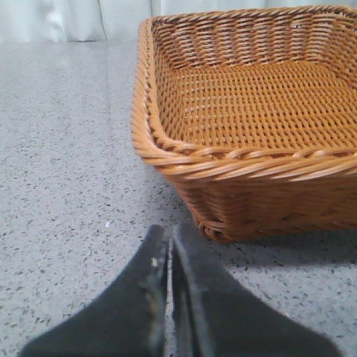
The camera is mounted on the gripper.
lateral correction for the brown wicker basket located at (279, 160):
Right 44 mm.
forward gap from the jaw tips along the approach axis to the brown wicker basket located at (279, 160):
37 mm.
